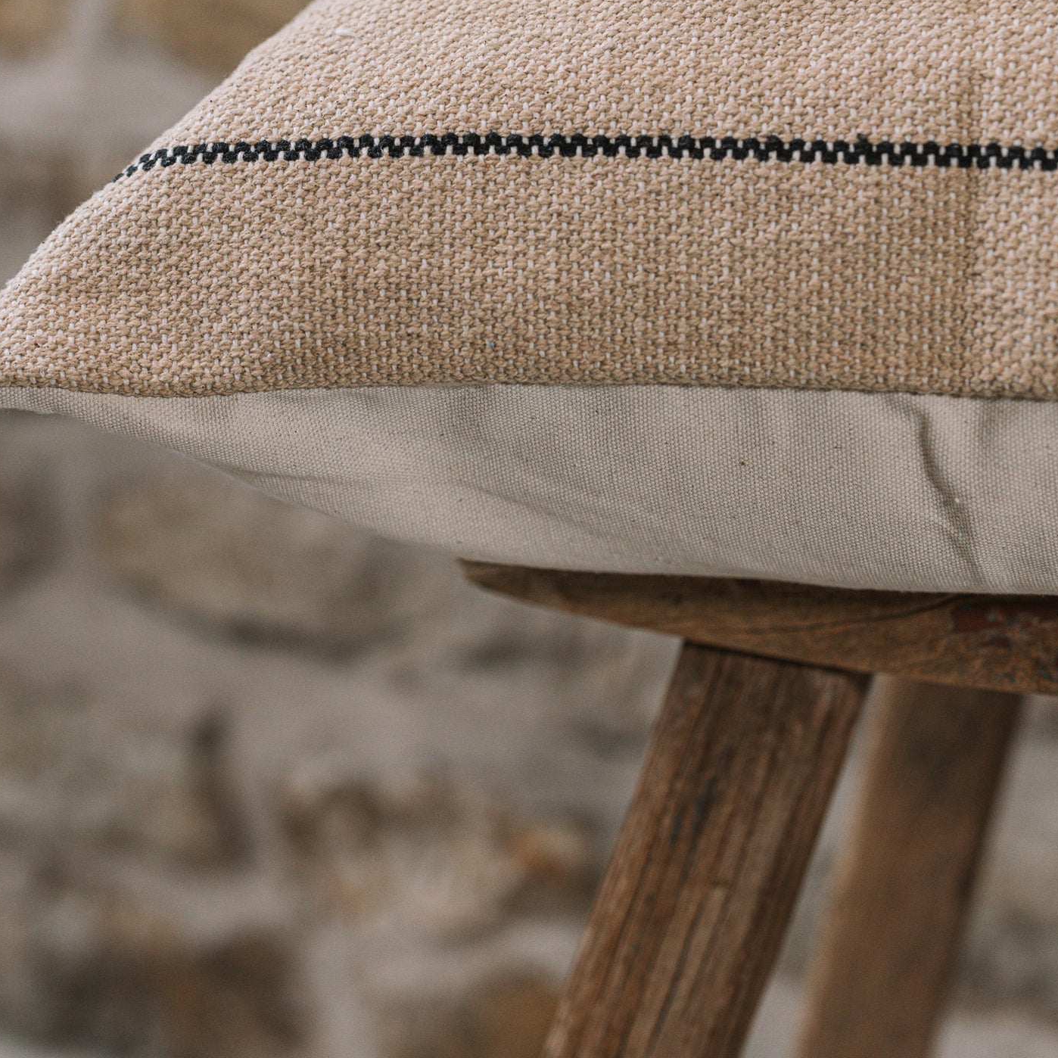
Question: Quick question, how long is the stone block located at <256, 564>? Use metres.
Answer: 0.20

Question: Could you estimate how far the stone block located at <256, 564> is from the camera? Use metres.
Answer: 1.37

